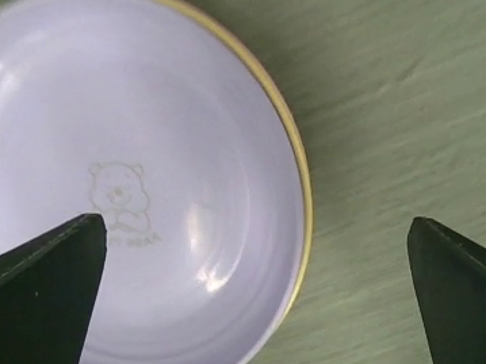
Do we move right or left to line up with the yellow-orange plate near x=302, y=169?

Hmm, right.

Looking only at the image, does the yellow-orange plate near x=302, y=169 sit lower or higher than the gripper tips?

The yellow-orange plate near x=302, y=169 is higher in the image.

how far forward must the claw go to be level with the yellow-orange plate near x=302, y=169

6.6 cm forward.

